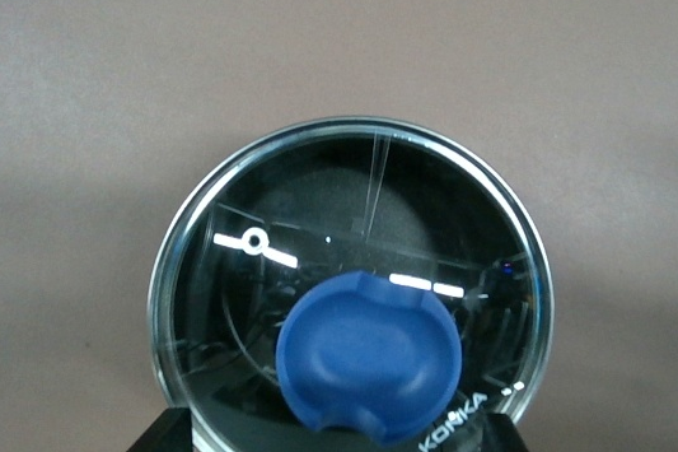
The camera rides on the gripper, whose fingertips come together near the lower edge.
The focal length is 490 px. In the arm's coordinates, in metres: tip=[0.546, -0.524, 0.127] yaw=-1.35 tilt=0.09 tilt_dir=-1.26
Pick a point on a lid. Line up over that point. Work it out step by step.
Lid: pixel (434, 264)
Where the gripper would land: (337, 428)
Gap right in the image ~ 0.052 m
Gap up in the image ~ 0.050 m
Image right, in the arm's axes = (cos(yaw), sin(yaw)) = (cos(-1.35), sin(-1.35)) = (0.219, -0.976)
Image up, in the arm's axes = (-sin(yaw), cos(yaw)) = (0.976, 0.219)
Move = gap right * image right + gap up * image up = 0.052 * (0.219, -0.976) + 0.050 * (0.976, 0.219) = (0.060, -0.040) m
Goal = tip + move = (0.546, -0.524) + (0.060, -0.040) = (0.606, -0.564) m
Length of the move = sqrt(0.060**2 + (-0.040)**2) = 0.072 m
Lined up to begin with (within 0.02 m)? 0.072 >= 0.02, so no
